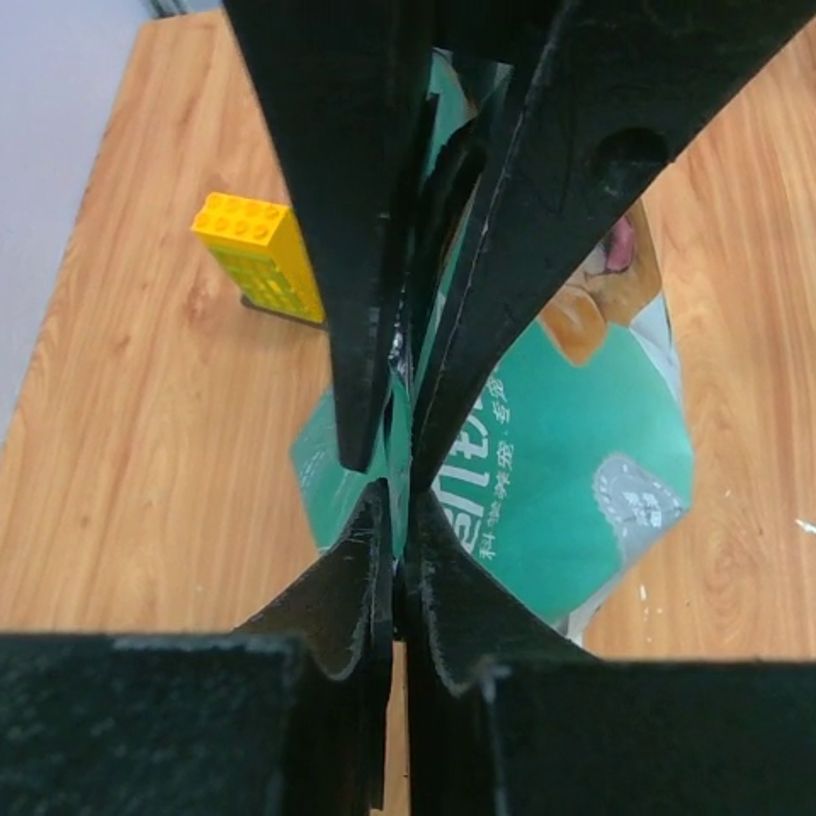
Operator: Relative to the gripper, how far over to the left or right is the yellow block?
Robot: 0.10 m left
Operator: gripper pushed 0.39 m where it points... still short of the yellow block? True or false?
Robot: false
